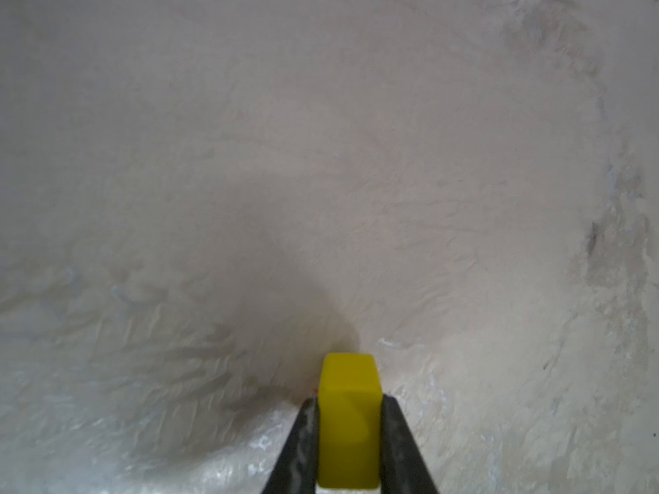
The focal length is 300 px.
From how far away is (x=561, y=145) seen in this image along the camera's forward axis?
0.166m

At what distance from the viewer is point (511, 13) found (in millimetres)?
150

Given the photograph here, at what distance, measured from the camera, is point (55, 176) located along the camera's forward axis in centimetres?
8.8

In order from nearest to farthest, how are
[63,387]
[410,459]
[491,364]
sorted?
[410,459] < [63,387] < [491,364]

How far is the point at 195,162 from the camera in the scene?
0.100 metres

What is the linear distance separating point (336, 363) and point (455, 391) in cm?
7.3

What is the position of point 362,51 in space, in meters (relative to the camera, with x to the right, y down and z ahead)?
(0.013, -0.073, 0.120)

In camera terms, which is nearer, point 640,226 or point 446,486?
point 446,486

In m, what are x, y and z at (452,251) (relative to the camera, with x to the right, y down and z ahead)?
(0.058, 0.002, 0.138)

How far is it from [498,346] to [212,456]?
137 mm

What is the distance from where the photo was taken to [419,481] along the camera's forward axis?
2.44 inches

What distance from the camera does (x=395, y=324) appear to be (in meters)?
0.128

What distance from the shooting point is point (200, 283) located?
0.101 meters

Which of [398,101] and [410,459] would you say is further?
[398,101]

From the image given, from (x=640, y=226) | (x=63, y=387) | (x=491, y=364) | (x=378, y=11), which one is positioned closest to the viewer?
(x=63, y=387)

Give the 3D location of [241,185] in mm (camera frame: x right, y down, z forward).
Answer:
(-30, -20, 105)

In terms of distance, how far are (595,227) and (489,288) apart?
0.099 metres

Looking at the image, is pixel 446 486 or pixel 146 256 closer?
pixel 146 256

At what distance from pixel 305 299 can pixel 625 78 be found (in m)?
0.253

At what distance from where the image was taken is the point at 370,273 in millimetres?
123

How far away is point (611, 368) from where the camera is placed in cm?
18.8

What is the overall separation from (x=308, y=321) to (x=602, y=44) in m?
0.240

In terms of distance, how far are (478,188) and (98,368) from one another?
16.2 cm
